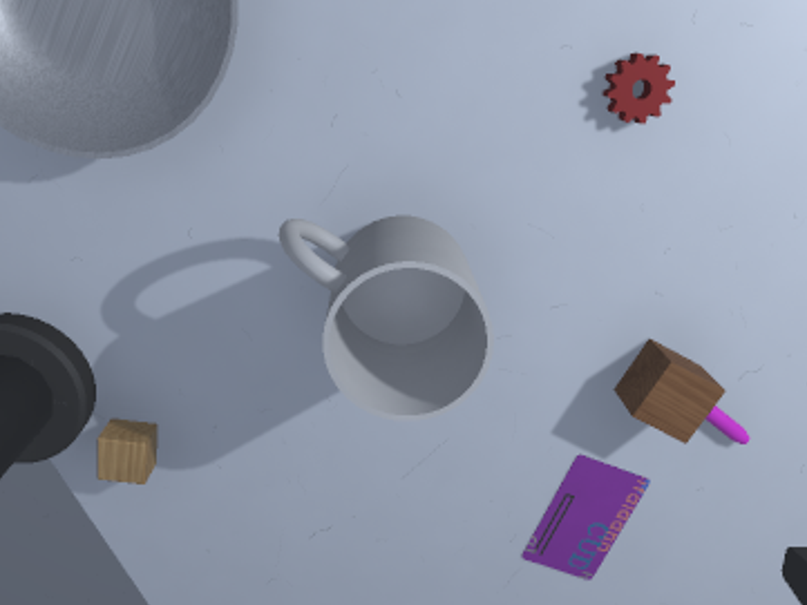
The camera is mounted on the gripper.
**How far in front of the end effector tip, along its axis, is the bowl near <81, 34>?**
344 millimeters

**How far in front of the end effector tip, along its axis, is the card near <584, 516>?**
367 millimeters

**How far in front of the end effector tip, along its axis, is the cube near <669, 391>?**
324 millimeters

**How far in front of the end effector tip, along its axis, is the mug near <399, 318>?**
354 millimeters

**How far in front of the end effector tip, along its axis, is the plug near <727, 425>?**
354 millimeters

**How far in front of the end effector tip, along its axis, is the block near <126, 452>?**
333 millimeters

